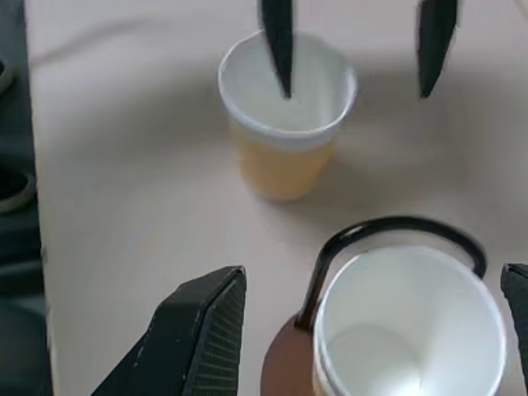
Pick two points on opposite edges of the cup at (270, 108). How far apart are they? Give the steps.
Real size ≈ 6.8 cm
Edge pixels: (219, 88), (335, 135)
Size in the image = √((335 − 219)² + (135 − 88)²) = 125 px
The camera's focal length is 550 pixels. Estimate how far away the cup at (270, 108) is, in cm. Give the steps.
Depth = focal length × real size / size in the image = 550 × 6.8 / 125 = 29.9 cm
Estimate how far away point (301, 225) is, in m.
0.35
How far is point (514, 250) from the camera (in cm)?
36.2
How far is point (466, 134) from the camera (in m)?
0.40
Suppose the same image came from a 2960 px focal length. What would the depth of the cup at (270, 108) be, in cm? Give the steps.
Depth = focal length × real size / size in the image = 2960 × 6.8 / 125 = 161.0 cm
